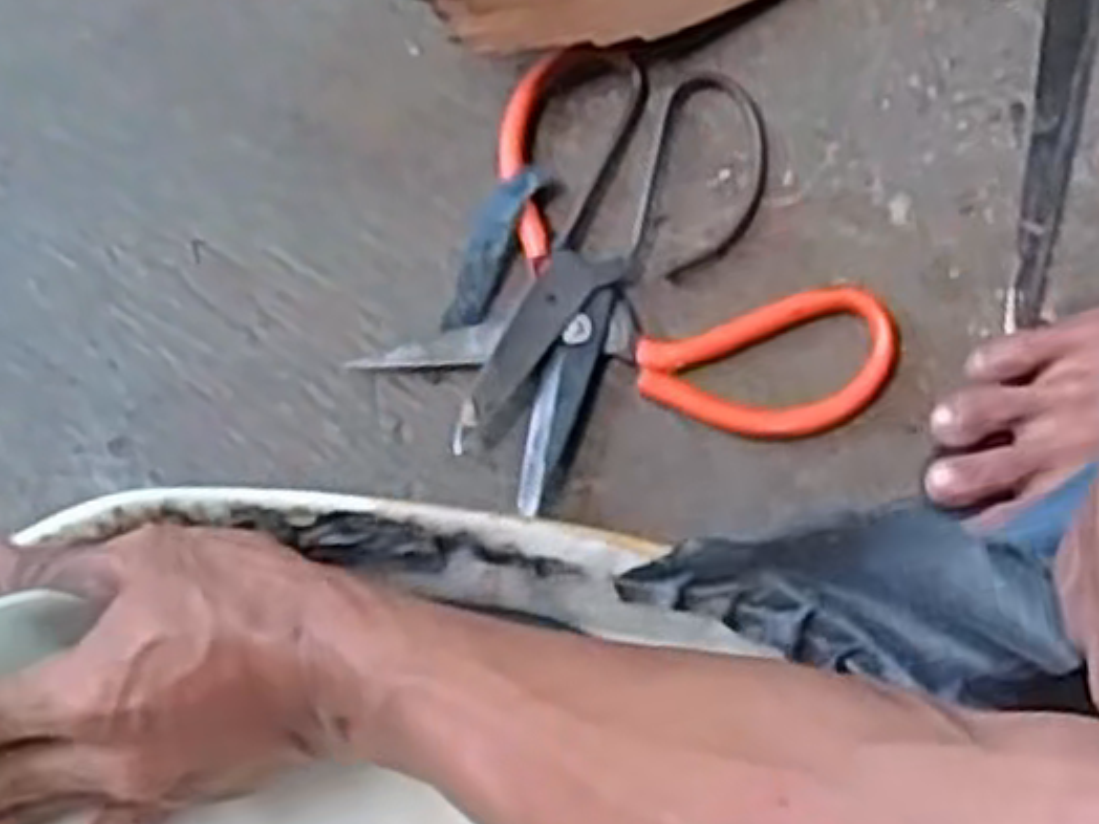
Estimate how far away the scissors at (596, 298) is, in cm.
58.5
